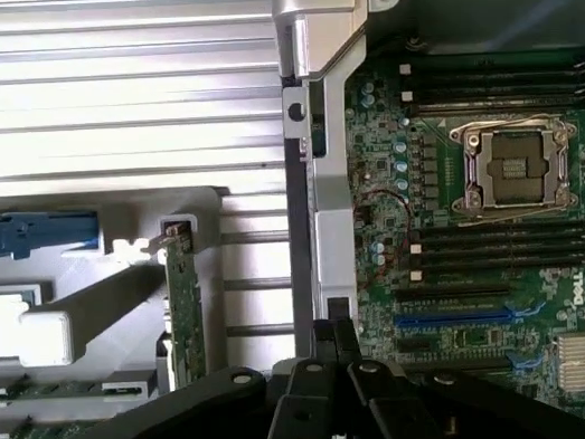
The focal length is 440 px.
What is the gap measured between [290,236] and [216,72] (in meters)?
0.148

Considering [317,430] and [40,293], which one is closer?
[317,430]

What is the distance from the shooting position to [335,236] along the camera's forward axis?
19.7cm

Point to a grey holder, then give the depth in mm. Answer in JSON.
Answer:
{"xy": [110, 292], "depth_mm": 296}

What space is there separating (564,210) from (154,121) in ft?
1.110

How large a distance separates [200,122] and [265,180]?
0.236 ft

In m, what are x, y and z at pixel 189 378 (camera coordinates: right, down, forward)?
(-0.073, 0.114, 0.318)

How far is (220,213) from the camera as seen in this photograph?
36.7cm

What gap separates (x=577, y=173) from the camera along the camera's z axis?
13.52 inches

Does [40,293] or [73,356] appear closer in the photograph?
[73,356]

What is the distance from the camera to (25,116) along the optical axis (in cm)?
36.3

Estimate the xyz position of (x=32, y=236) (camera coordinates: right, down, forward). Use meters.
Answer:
(-0.144, 0.009, 0.245)

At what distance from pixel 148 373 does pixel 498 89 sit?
360 millimetres

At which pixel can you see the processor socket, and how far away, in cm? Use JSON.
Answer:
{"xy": [512, 164], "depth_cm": 34.2}

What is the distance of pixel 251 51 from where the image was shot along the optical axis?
35.7cm

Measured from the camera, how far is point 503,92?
0.338 meters

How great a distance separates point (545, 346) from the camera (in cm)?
35.3

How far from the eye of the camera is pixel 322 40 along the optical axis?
19.6 centimetres

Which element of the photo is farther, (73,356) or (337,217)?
(73,356)
